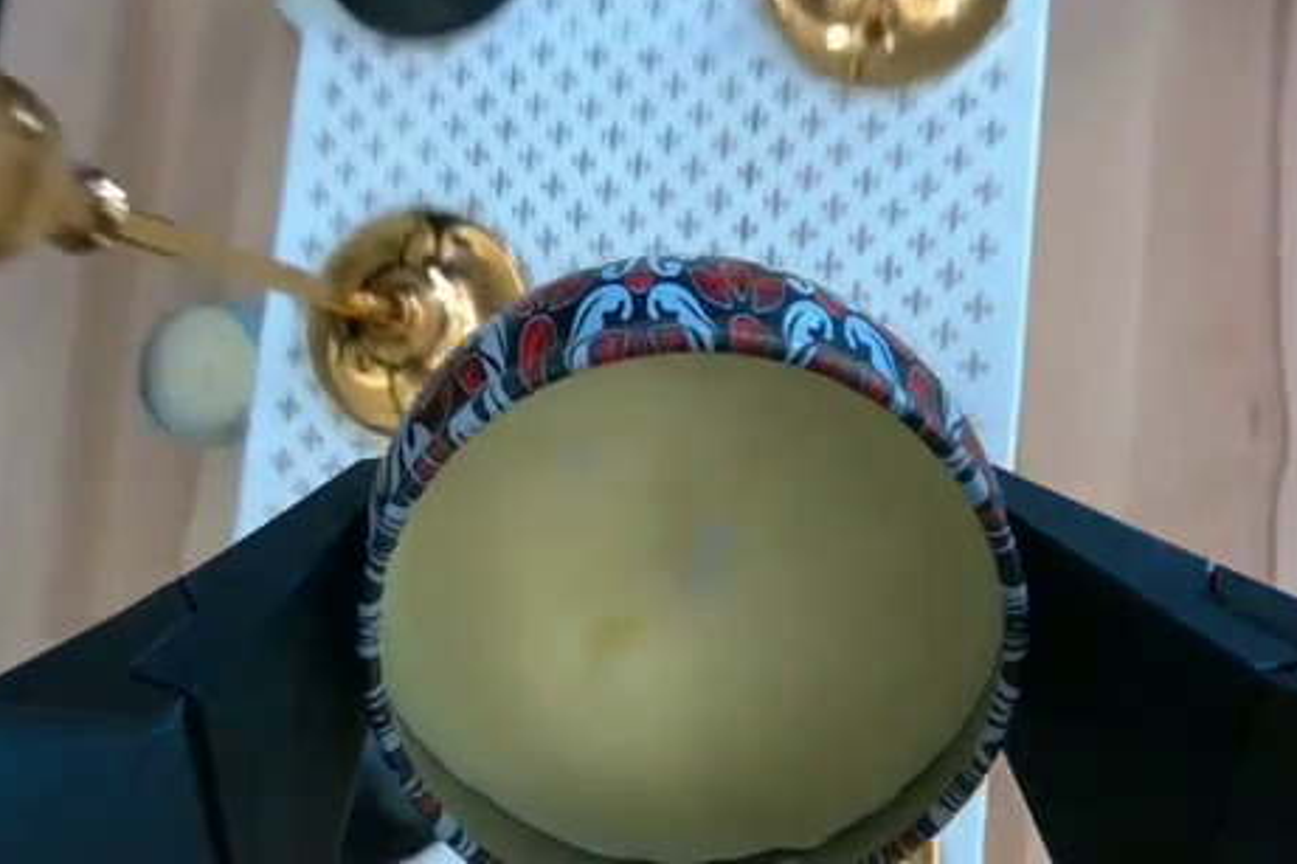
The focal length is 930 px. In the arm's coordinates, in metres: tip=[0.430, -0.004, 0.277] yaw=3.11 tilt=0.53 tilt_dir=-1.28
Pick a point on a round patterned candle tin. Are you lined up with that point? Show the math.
Round patterned candle tin: pixel (685, 586)
Where the gripper would land: (687, 515)
Offset right in the image ≈ 0.001 m
Offset up in the image ≈ -0.006 m
Image right, in the arm's axes = (cos(yaw), sin(yaw)) = (cos(3.11), sin(3.11)) = (-1.000, 0.032)
Image up, in the arm's axes = (-sin(yaw), cos(yaw)) = (-0.032, -1.000)
Move = offset right × image right + offset up × image up = 0.001 × (-1.000, 0.032) + (-0.006) × (-0.032, -1.000) = (-0.001, 0.006) m
New position = tip + move = (0.430, -0.004) + (-0.001, 0.006) = (0.429, 0.002) m
Length of the move = √((-0.001)² + 0.006²) = 0.006 m
Lined up (within 0.02 m)? 0.006 < 0.02, so yes
